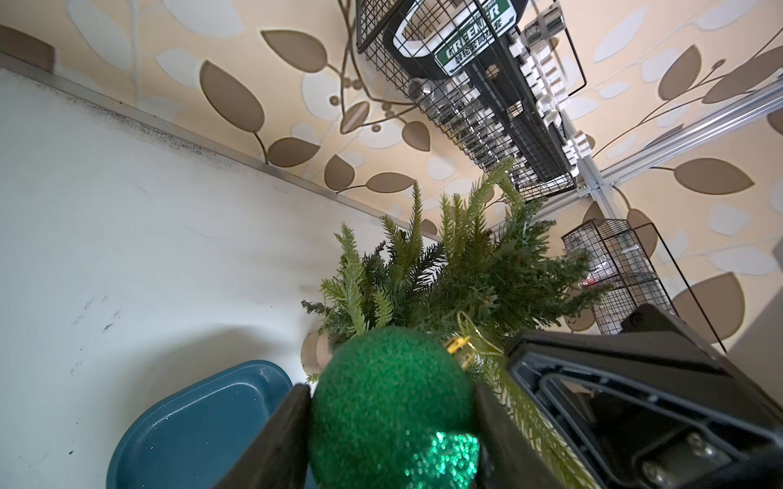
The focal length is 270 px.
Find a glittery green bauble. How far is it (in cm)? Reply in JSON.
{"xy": [392, 428], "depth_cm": 6.9}
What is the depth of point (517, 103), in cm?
30.2
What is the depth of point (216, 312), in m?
0.374
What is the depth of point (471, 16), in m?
0.236
